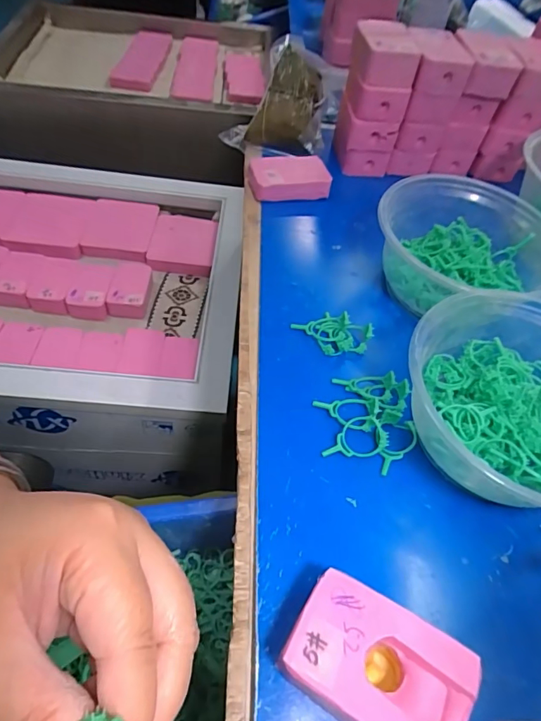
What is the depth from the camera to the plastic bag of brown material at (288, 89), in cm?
46.8
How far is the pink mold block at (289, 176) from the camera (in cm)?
42.7
